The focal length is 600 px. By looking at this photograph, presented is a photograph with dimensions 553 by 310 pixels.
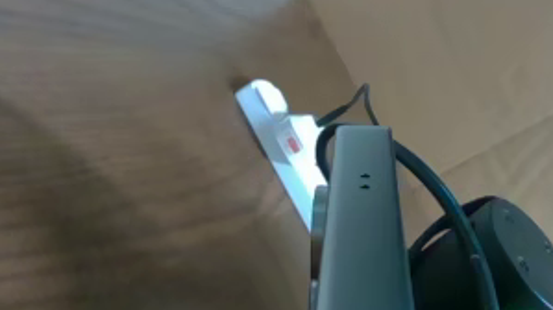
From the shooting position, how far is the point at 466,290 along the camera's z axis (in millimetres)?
218

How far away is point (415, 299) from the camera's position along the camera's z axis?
23.3cm

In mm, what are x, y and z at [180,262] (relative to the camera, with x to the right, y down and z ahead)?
(-71, 83, 476)

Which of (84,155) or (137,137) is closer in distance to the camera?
(84,155)

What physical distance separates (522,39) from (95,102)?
2.344 ft

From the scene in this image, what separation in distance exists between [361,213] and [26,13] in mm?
439

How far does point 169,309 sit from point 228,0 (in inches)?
19.42

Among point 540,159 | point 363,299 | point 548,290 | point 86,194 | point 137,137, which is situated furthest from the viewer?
point 540,159

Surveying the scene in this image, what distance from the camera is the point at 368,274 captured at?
9.3 centimetres

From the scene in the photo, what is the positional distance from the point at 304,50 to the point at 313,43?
0.074 metres

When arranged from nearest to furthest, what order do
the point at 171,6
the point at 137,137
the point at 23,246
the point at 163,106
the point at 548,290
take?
1. the point at 548,290
2. the point at 23,246
3. the point at 137,137
4. the point at 163,106
5. the point at 171,6

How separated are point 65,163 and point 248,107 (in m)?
0.282

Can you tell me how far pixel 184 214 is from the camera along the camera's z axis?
0.509 meters

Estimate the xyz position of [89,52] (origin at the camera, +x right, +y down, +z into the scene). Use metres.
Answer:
(-0.149, -0.084, 0.521)

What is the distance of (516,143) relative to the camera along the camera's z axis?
3.123 feet

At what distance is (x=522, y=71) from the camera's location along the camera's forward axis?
3.084 ft

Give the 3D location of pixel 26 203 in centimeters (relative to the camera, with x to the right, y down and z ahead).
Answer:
(-14.9, 3.0, 39.3)

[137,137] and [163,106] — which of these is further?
[163,106]

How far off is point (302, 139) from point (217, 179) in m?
0.114

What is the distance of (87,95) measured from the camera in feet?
1.612

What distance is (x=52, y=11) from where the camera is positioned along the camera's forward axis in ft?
1.667

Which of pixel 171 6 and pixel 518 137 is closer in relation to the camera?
pixel 171 6

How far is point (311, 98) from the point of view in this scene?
2.931ft
